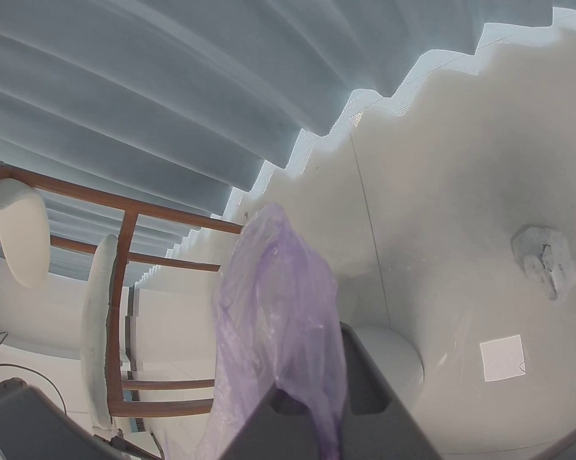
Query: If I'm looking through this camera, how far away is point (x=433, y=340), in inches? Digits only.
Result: 11.7
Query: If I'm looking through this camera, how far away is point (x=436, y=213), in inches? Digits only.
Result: 13.1
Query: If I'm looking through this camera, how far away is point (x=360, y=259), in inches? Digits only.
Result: 16.9
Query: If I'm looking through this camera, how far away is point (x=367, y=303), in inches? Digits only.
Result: 15.8
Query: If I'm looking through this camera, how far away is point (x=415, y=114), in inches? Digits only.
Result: 15.6
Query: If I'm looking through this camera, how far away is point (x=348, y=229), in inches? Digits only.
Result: 18.3
